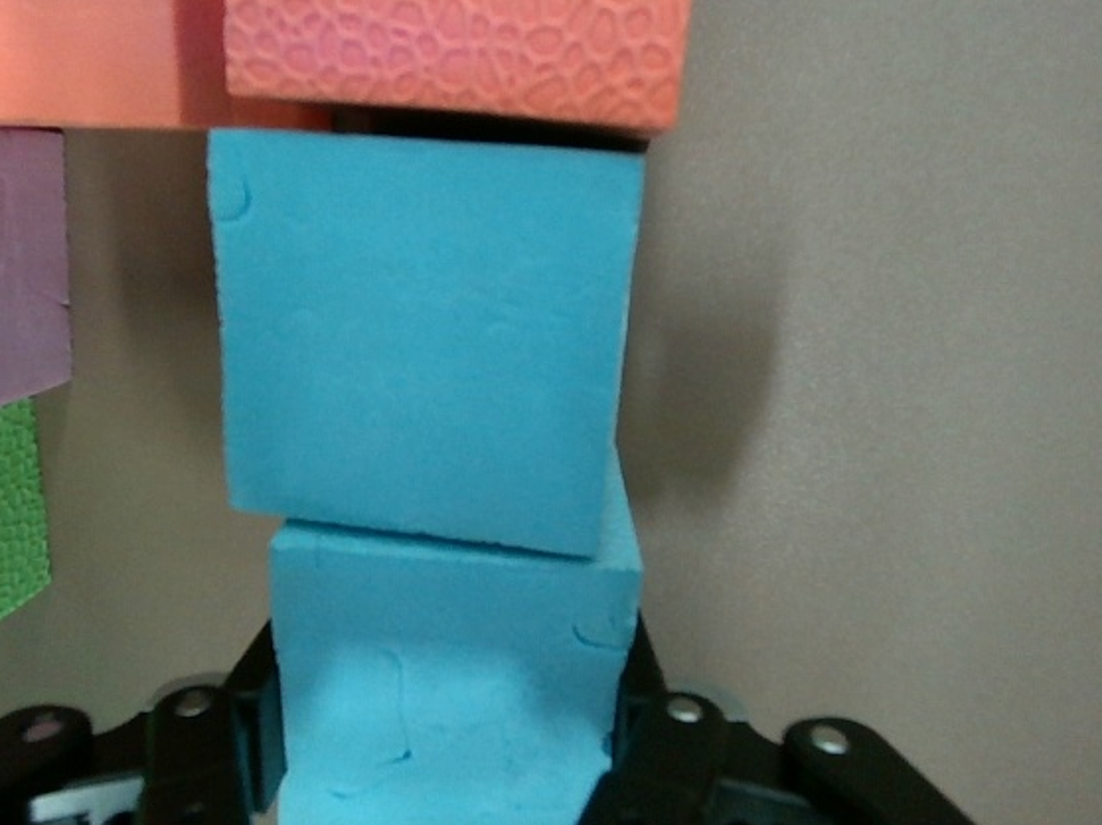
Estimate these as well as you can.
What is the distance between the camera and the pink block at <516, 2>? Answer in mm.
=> 93 millimetres.
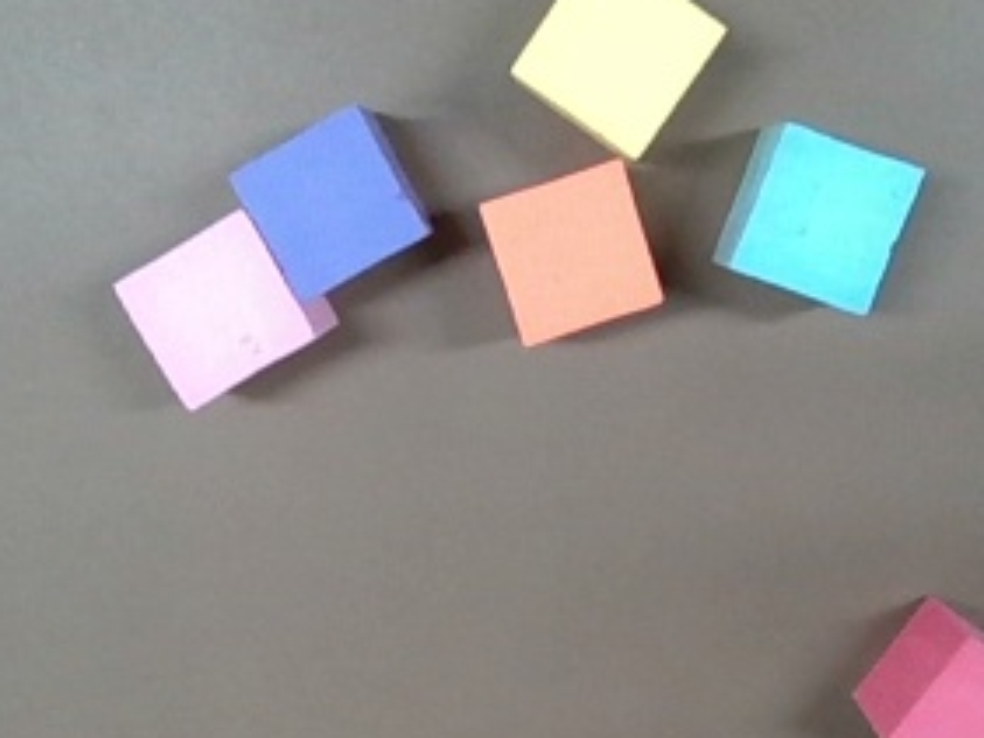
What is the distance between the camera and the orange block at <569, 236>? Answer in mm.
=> 539 millimetres.
